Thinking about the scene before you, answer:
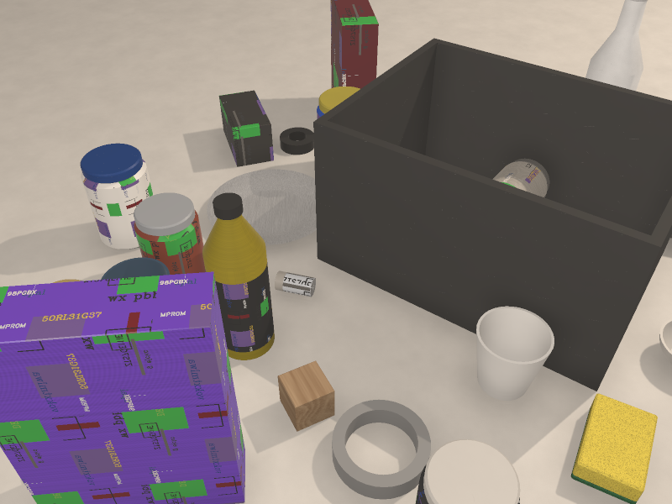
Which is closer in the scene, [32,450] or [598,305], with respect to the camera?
[32,450]

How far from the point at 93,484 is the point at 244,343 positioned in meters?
0.227

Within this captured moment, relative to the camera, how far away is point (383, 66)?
1.370m

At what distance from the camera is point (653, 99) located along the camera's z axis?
2.622 ft

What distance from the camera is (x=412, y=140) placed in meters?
0.993

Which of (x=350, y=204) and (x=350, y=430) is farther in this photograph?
(x=350, y=204)

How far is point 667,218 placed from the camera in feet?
2.026

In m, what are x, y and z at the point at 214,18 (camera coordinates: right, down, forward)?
(-0.302, -0.582, 1.579)

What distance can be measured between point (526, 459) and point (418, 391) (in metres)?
0.136

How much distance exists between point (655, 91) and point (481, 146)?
0.540m

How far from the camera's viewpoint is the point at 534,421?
702 mm

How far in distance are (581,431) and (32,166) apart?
0.942 m

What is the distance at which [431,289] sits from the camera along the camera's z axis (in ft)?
2.625

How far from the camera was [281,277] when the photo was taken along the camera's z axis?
2.754ft

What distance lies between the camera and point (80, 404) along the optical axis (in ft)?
1.649

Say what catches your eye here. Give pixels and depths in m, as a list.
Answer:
- box (353,43): 1.030 m
- jar (170,233): 0.784 m
- plate (274,203): 0.996 m

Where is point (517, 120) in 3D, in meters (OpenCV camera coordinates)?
(0.264, -0.191, 0.925)

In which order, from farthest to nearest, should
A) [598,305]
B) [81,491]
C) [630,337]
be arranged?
[630,337] > [598,305] > [81,491]
